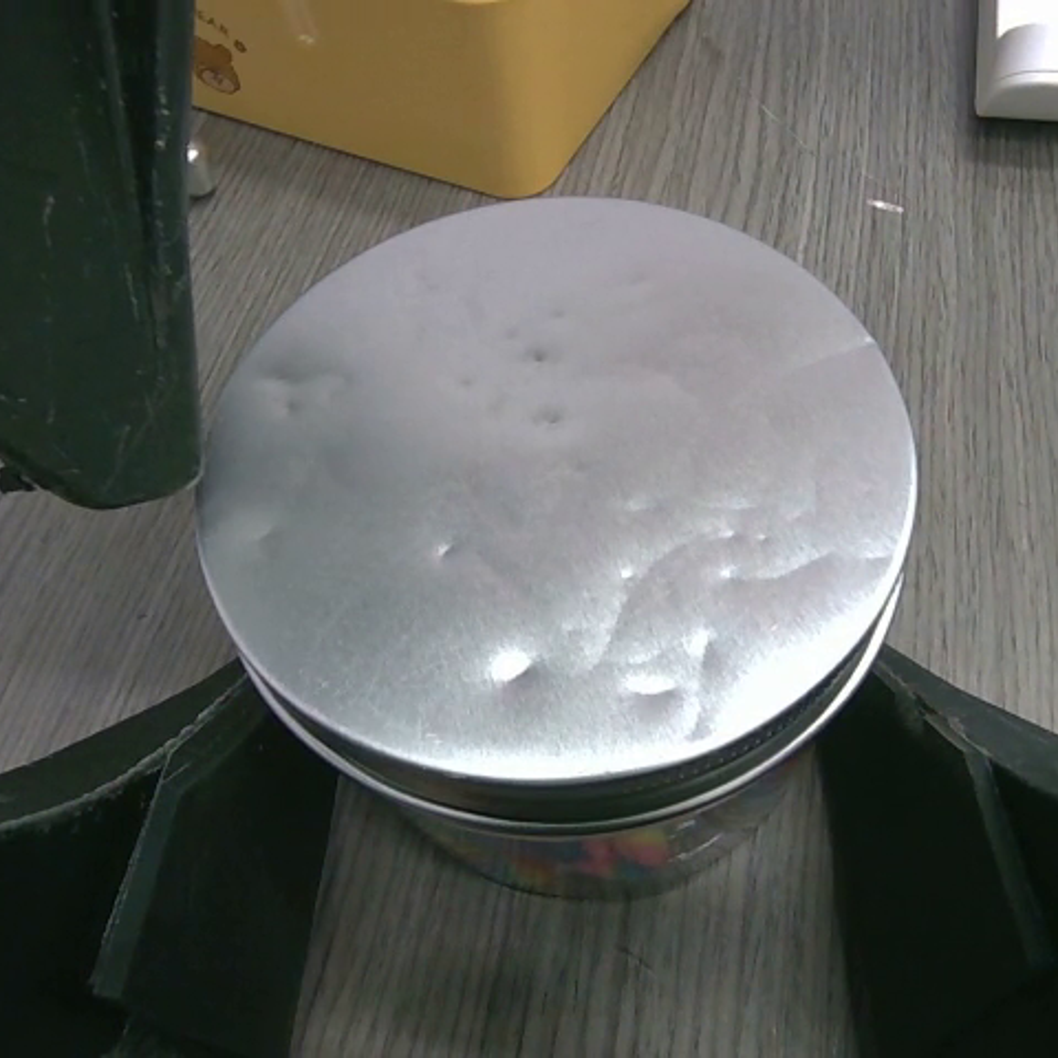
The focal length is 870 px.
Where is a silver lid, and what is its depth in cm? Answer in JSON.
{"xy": [556, 494], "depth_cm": 9.4}
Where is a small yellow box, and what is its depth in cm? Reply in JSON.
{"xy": [474, 93], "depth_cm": 19.6}
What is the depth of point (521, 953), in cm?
13.4
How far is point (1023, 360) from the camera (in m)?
0.187
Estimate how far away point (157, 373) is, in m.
0.086
